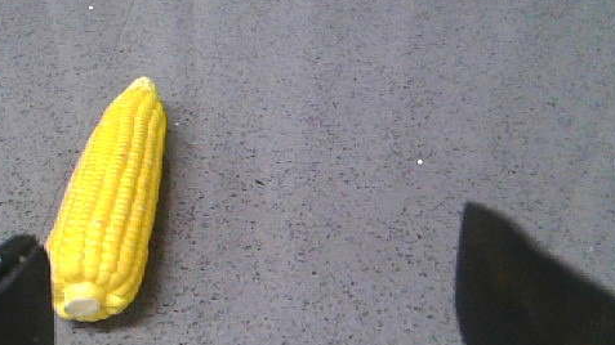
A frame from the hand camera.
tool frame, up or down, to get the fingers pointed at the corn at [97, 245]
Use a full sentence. For pointing at the corn at [97, 245], the required vertical shift in the tool frame is down.
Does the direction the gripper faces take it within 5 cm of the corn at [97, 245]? No
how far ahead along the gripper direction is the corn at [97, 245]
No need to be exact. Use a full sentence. Counting only the direction the gripper points, the corn at [97, 245] is ahead of the jaw tips by 15 cm.
